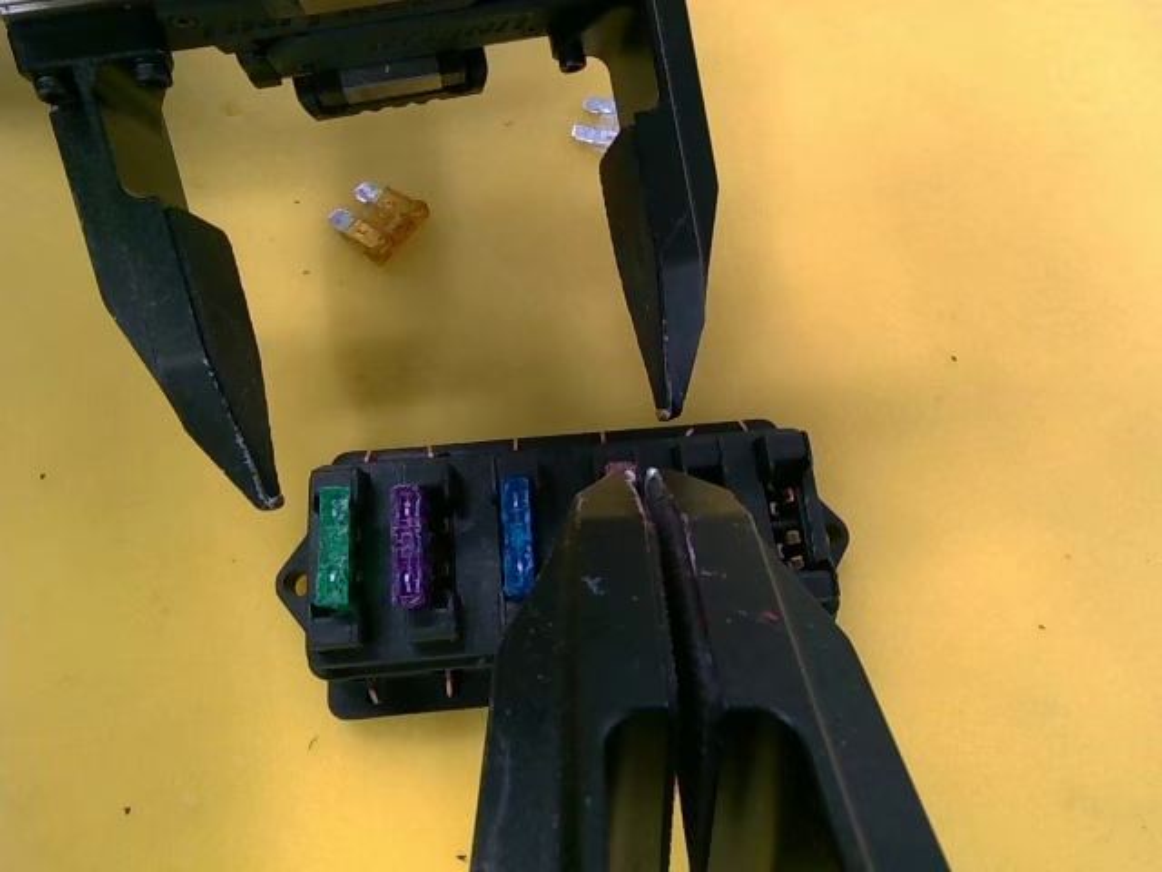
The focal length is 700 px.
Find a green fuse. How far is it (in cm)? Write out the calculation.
Position in the image: (333, 582)
Edges: (333, 487), (333, 609)
Span in pixels = 609 - 487 = 122 px
Physical span: about 2.1 cm
Distance from the camera = focal length * physical span / span in pixels = 700 * 2.1 / 122 = 12.0 cm
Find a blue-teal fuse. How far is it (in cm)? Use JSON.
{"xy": [514, 489], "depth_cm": 12.8}
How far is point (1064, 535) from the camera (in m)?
0.148
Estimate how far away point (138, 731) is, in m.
0.135
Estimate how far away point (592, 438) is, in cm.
13.9
